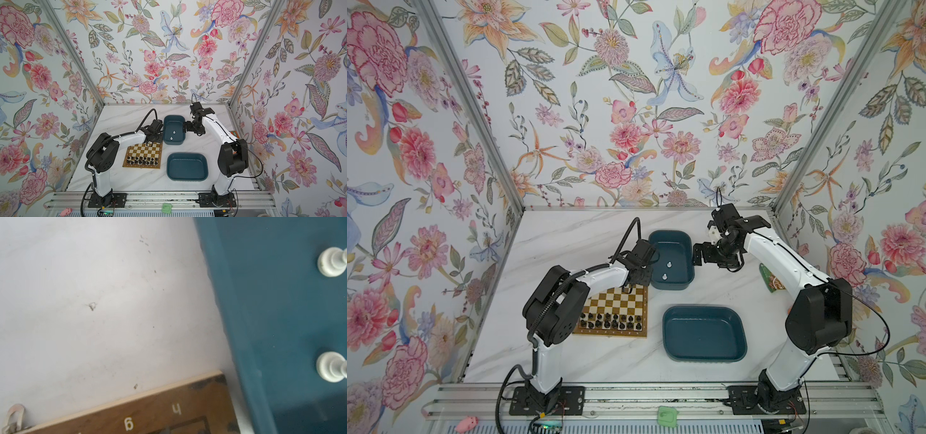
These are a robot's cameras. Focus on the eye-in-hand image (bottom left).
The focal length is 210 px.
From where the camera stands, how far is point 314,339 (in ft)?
0.396

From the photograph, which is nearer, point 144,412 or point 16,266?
point 144,412

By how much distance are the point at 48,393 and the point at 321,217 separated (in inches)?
7.62

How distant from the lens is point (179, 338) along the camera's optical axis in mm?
129

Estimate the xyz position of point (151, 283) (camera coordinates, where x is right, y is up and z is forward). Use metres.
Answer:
(-0.013, 0.024, 0.132)

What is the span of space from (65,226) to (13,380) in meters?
0.093

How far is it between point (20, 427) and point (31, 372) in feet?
0.094

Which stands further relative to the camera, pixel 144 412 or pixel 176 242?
pixel 176 242

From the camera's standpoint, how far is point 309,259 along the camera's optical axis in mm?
124

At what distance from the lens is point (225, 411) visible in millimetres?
109

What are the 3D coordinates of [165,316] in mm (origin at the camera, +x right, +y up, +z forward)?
(-4, 5, 130)

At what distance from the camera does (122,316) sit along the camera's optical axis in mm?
131

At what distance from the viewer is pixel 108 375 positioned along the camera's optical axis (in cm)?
12.9

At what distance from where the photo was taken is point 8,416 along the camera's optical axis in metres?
0.129

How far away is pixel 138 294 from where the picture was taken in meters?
0.132

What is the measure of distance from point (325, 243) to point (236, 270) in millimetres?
58

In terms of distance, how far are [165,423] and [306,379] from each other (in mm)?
83

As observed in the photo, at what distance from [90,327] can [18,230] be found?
7.5cm

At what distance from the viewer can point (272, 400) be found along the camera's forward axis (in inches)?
4.69

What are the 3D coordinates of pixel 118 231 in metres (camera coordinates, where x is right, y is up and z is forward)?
(-0.034, 0.055, 0.135)
